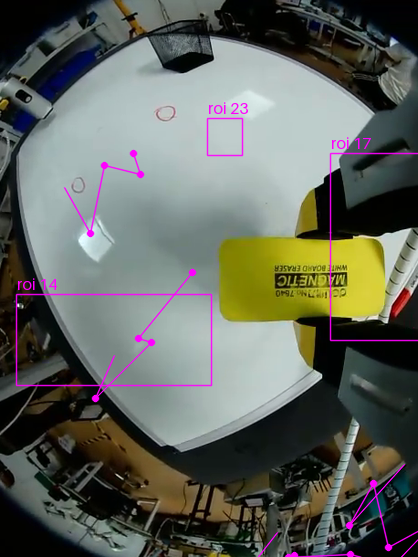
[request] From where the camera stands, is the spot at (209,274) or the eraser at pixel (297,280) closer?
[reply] eraser at pixel (297,280)
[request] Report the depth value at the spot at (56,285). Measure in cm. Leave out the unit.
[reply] 21.8
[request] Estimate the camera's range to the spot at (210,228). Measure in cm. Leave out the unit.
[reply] 17.6
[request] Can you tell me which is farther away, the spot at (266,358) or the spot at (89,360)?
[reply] spot at (89,360)
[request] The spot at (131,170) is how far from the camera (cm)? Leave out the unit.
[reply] 18.9
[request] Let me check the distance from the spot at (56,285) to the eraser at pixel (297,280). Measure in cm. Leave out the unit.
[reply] 29.9
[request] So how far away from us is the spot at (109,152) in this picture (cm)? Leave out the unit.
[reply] 19.5
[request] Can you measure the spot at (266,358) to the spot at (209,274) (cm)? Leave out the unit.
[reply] 9.9
